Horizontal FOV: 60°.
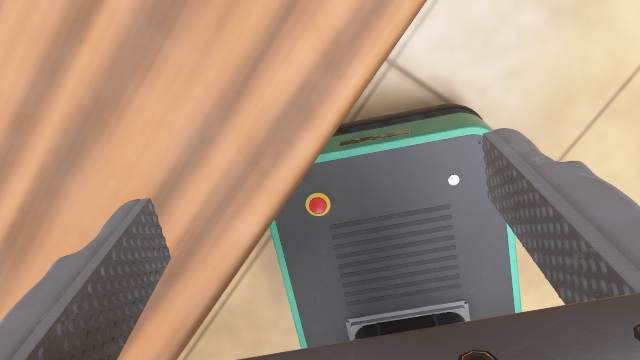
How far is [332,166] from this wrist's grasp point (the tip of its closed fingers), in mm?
842

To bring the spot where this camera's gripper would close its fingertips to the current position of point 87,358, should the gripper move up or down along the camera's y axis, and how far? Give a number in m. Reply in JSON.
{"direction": "down", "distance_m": 0.035}

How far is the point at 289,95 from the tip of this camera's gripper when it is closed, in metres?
0.205

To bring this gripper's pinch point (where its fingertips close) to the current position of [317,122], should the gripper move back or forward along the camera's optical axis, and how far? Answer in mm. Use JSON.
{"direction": "forward", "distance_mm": 199}

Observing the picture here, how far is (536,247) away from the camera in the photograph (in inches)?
5.52

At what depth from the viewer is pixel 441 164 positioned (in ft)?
3.348

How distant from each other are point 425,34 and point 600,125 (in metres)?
0.453

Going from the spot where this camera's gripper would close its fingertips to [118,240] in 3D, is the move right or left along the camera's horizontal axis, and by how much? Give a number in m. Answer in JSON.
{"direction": "left", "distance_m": 0.057}

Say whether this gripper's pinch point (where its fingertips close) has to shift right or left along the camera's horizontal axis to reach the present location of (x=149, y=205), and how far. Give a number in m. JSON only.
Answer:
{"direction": "left", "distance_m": 0.056}

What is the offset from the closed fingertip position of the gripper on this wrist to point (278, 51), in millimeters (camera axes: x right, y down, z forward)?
(-28, -92, 183)

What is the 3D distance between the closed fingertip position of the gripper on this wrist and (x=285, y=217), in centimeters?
88.4

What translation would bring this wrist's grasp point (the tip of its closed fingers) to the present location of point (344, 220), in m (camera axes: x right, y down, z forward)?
(0.047, 0.072, 0.879)

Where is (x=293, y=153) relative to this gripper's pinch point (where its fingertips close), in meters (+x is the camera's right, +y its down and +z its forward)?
(-0.019, -0.025, 0.208)

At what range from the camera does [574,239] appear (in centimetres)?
11.2

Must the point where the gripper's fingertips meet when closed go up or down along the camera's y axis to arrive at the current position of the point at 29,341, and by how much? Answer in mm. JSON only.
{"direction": "down", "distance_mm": 27}

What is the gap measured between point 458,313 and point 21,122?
0.923 m

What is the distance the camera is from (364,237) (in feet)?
3.531

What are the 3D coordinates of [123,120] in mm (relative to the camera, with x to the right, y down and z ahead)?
(-138, -42, 388)

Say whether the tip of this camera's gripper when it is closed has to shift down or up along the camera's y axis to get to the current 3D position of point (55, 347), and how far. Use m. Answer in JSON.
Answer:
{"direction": "down", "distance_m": 0.029}

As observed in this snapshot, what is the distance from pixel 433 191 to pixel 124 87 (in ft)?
2.464
